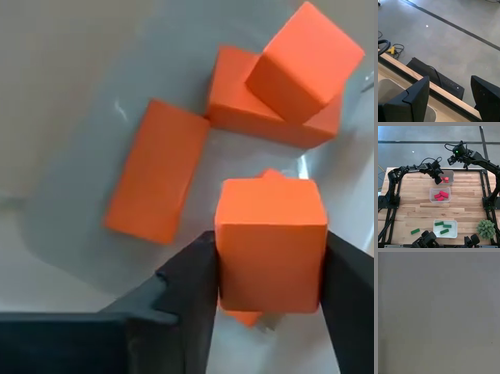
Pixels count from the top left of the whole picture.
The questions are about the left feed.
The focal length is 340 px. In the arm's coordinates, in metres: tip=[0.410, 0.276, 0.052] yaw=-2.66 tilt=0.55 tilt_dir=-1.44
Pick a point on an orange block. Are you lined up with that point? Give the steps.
Orange block: at (270, 254)
Where the gripper would land: (269, 248)
Offset right in the picture ≈ -0.006 m
Offset up in the picture ≈ 0.000 m
Picture right, in the arm's axes = (cos(yaw), sin(yaw)) = (cos(-2.66), sin(-2.66)) = (-0.886, -0.463)
Picture up, in the arm's axes = (-sin(yaw), cos(yaw)) = (0.463, -0.886)
Move = offset right · picture right + offset up · picture up = -0.006 · (-0.886, -0.463) + 0.000 · (0.463, -0.886) = (0.005, 0.003) m
Goal = tip + move = (0.410, 0.276) + (0.005, 0.003) = (0.415, 0.279) m
Length of the move = √(0.005² + 0.003²) = 0.006 m
Lined up (within 0.02 m)? 0.006 < 0.02, so yes
